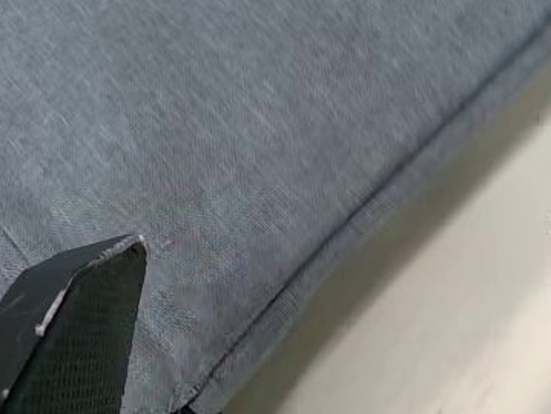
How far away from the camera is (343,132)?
130 mm

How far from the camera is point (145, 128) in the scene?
0.134m

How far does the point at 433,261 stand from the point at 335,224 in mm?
36

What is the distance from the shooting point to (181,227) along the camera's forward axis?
12.8 centimetres

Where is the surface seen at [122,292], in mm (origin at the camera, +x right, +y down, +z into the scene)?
(-23, 13, 92)

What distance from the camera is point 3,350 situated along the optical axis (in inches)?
2.55

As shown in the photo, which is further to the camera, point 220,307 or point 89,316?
point 220,307

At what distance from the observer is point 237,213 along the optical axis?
128 mm

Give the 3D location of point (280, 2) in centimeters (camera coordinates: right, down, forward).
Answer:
(0.1, -4.7, 13.6)

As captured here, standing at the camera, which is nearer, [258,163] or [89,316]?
[89,316]

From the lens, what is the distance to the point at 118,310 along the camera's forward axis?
9.0 cm

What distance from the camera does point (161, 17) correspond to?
0.461 feet

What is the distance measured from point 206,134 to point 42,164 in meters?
0.038

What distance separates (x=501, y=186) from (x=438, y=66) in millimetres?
38

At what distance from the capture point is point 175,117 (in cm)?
13.3

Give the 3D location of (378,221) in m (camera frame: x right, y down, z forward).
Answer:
(0.022, 0.003, 0.128)

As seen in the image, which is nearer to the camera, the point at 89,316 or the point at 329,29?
the point at 89,316

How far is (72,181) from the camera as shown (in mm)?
133

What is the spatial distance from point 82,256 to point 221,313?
0.046 meters

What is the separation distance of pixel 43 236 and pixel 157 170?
0.028 metres
